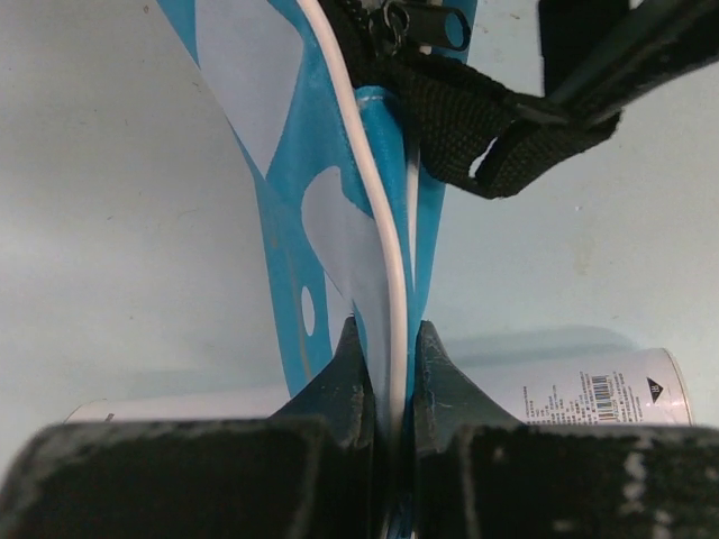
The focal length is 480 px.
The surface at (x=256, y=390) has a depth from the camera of 14.1 in.
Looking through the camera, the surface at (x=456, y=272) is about 11.5 in away.
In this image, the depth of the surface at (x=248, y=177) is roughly 12.9 in.
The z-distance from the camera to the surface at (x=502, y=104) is 3.2 in.
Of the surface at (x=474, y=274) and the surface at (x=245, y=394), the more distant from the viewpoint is the surface at (x=245, y=394).
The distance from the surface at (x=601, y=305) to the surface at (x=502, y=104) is 9.0 in.
